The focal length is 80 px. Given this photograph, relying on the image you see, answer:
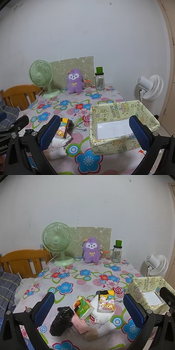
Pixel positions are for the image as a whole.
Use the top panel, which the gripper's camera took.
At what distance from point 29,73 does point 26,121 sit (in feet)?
1.935

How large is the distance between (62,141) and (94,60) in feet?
2.282

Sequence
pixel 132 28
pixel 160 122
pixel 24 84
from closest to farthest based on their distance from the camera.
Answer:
pixel 132 28 → pixel 24 84 → pixel 160 122

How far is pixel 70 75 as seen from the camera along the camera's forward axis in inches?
28.31

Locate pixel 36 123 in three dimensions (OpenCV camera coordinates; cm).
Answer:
(-28.9, 18.9, 36.1)

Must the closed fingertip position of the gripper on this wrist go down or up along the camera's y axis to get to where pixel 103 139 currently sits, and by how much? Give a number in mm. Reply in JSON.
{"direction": "down", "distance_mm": 70}

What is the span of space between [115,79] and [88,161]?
755 millimetres

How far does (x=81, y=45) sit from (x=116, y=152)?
0.795m

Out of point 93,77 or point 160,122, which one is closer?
point 93,77

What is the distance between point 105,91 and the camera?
665mm

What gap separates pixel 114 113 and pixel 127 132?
94mm

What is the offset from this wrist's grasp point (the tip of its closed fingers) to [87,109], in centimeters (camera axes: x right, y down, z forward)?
(-1.3, 7.9, 32.5)

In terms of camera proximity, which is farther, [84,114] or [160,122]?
[160,122]

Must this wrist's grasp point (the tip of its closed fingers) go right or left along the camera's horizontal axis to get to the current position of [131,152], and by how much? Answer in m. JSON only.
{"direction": "right", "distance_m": 0.120}

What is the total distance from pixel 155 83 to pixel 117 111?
1.905ft

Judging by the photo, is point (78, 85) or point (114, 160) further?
point (78, 85)

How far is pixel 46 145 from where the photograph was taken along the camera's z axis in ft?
0.204

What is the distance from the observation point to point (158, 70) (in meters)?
0.751

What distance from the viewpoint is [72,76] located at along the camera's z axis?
71.1cm

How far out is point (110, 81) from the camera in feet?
2.676

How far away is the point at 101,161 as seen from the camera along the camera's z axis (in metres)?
0.169

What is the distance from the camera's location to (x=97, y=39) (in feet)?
2.243

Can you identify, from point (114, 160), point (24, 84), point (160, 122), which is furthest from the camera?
point (160, 122)

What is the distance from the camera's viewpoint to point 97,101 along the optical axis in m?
0.525

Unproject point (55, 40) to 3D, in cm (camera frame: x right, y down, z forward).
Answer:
(-32.0, -46.1, 67.6)

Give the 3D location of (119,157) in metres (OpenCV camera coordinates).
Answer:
(0.093, 0.210, 0.169)

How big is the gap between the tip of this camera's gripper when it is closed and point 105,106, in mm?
179
